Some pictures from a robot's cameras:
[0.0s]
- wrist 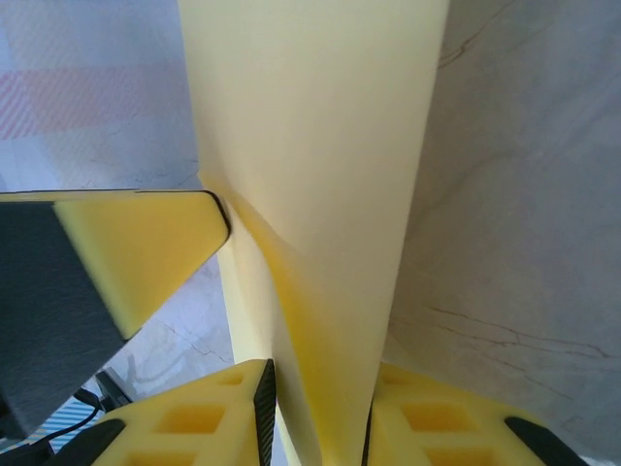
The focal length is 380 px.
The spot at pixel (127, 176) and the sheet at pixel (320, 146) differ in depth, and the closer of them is the sheet at pixel (320, 146).
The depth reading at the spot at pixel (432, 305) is 3.3 inches.
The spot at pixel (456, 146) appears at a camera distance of 2.7 inches.
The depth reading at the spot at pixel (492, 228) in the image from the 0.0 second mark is 2.7 inches.
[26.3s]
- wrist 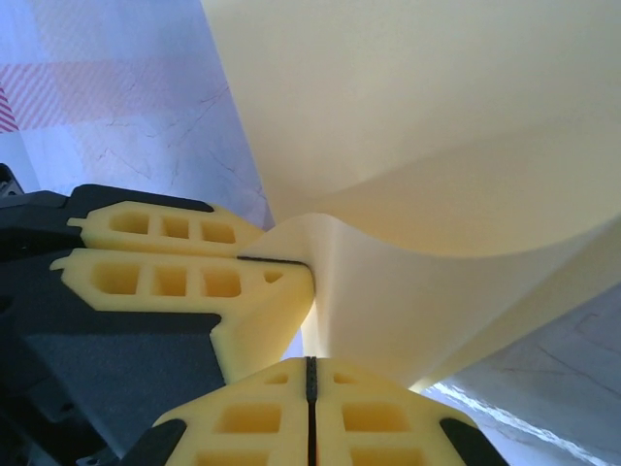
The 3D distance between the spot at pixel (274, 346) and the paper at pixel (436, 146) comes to 2.5 inches.
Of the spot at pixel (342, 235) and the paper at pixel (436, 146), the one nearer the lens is the paper at pixel (436, 146).
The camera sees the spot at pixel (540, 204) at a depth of 2.5 inches.
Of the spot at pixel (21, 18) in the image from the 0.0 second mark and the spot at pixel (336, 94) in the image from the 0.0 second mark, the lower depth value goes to the spot at pixel (336, 94) in the image from the 0.0 second mark.
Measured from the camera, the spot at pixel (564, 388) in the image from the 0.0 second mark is 2.7 inches away.
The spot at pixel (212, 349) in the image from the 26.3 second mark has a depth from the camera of 3.3 inches.
